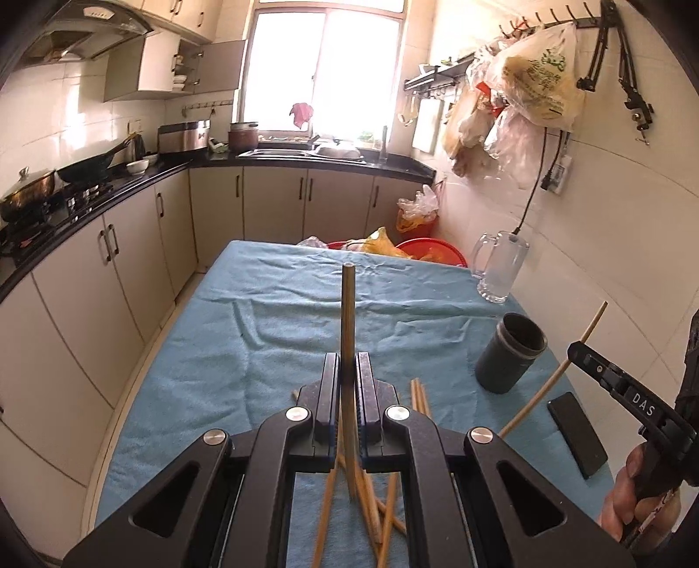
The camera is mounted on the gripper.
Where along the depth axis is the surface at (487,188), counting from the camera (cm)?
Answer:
88.2 centimeters.
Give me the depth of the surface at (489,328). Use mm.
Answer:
472 millimeters.
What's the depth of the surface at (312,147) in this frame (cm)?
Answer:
159.1 centimeters.
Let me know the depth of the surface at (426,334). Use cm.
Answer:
43.5 centimeters.
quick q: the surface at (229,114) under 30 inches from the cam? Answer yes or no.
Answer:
No.
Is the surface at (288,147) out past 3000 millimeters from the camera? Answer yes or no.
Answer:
No.
